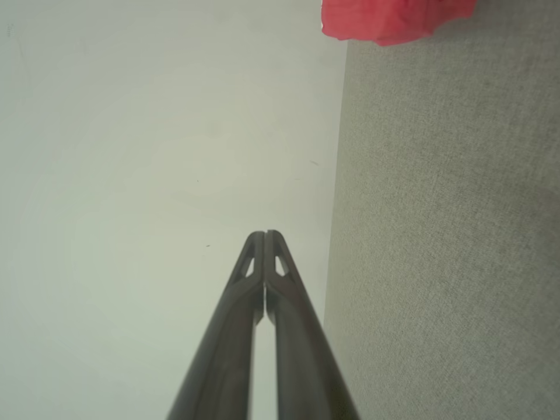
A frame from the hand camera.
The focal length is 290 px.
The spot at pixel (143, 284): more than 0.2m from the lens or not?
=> yep
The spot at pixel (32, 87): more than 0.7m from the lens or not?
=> nope
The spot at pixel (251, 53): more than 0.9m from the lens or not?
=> nope
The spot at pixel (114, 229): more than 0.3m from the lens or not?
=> yep
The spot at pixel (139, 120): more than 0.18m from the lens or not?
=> yep
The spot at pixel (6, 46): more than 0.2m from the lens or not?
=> yep
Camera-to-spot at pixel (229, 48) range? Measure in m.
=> 0.400
